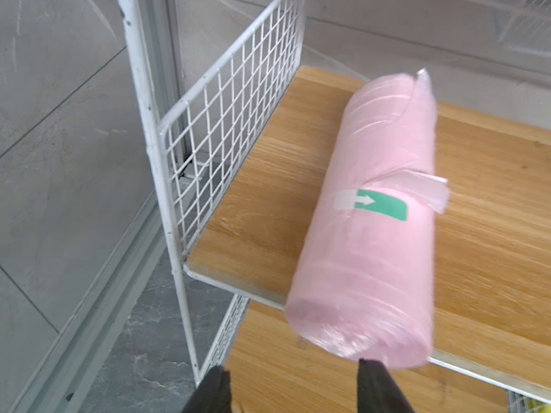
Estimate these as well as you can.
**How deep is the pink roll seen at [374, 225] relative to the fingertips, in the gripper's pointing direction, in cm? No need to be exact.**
About 5 cm.

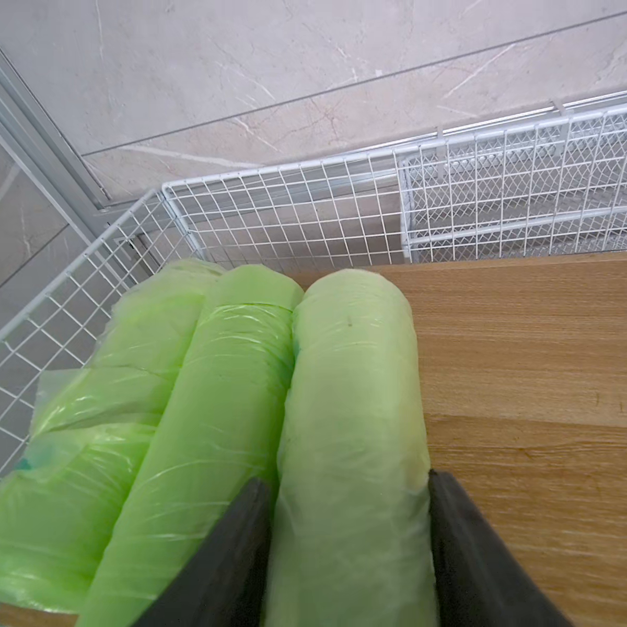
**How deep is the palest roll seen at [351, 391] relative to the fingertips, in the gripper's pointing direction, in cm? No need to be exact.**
About 2 cm.

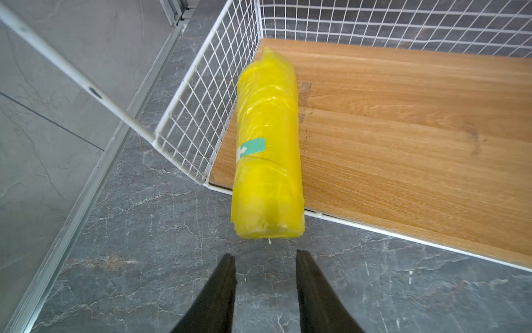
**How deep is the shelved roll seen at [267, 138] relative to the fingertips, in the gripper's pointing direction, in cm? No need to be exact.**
About 5 cm.

